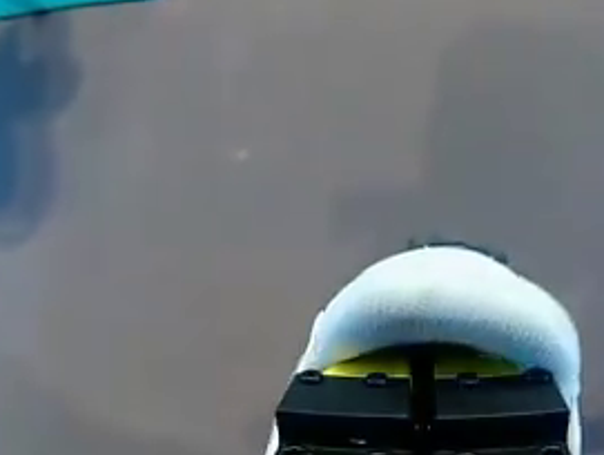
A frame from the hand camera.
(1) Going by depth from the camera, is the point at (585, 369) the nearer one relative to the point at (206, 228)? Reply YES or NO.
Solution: YES
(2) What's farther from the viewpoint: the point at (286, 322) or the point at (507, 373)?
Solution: point at (286, 322)
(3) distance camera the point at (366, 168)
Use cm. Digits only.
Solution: 20.3
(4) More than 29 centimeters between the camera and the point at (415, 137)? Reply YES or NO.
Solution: NO
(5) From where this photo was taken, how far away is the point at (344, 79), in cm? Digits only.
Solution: 21.6
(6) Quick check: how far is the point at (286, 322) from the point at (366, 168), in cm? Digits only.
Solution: 7.5
